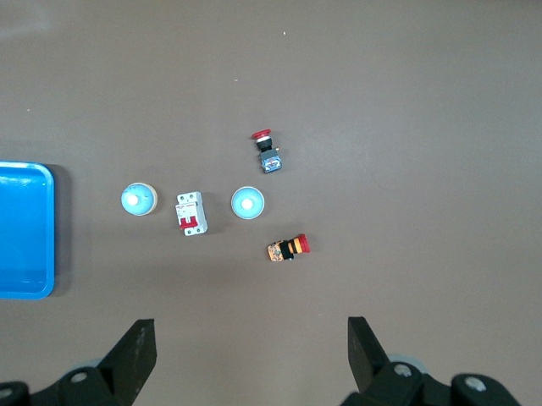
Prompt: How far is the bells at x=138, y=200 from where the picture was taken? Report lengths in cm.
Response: about 60 centimeters

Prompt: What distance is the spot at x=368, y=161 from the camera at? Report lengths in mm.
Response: about 642 millimeters

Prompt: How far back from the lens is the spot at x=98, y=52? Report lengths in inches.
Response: about 24 inches

